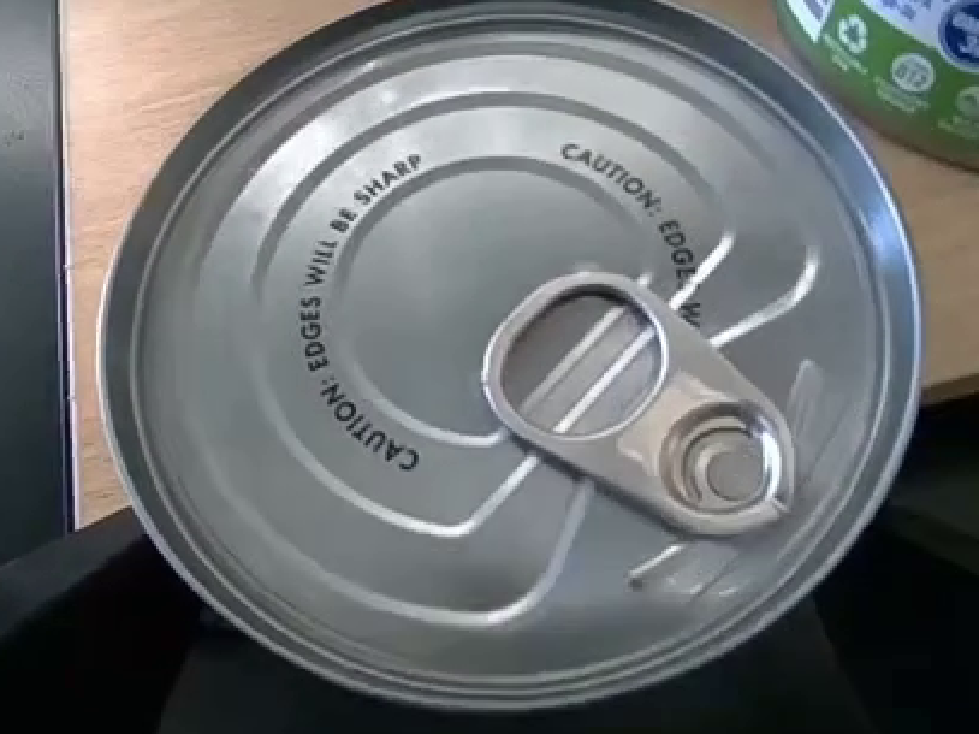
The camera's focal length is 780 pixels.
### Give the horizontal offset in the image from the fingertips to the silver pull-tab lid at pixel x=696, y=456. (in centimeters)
Right by 2.1 centimeters.

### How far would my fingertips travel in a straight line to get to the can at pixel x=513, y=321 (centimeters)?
2.8 centimeters.

